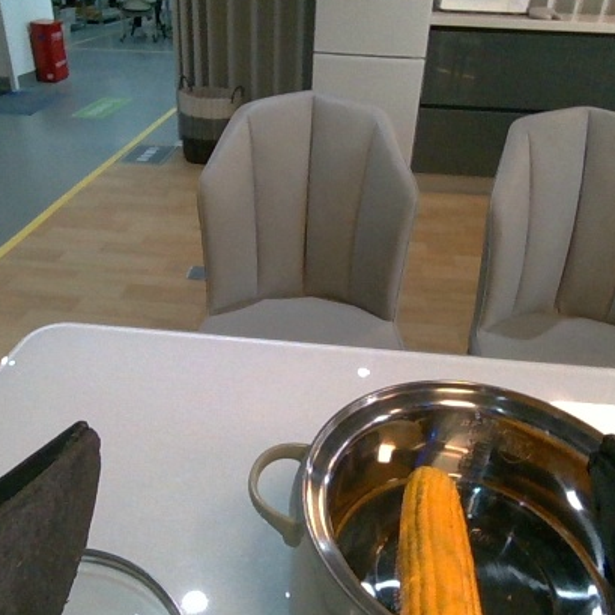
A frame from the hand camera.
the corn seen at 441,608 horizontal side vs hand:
right
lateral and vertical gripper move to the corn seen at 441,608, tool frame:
0.080 m right; 0.246 m down
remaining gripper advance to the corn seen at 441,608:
0.139 m
